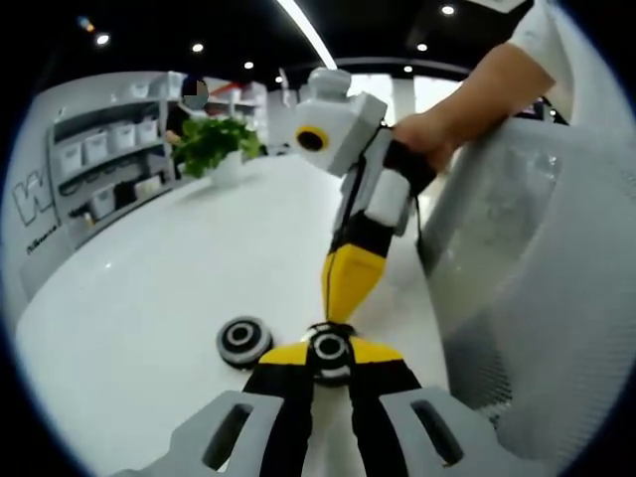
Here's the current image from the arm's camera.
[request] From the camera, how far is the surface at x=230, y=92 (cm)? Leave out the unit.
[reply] 251.4
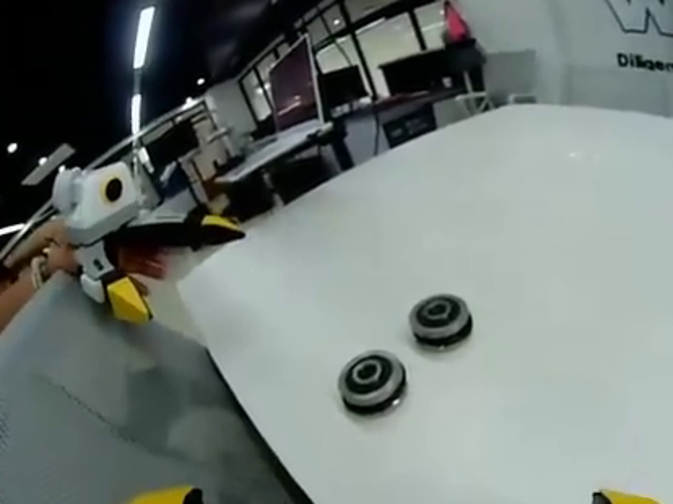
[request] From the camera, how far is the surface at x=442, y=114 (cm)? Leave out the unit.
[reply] 224.8
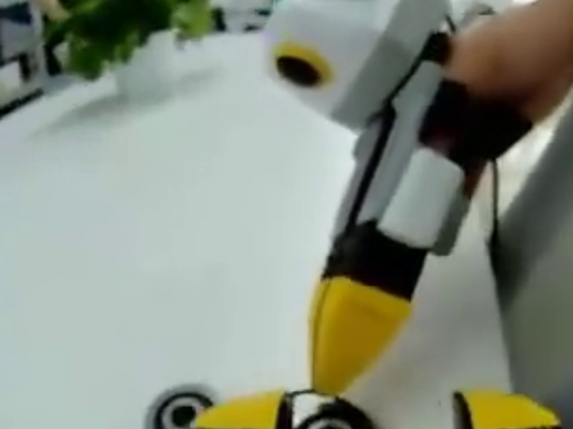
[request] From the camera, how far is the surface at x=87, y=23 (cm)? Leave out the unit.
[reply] 63.3
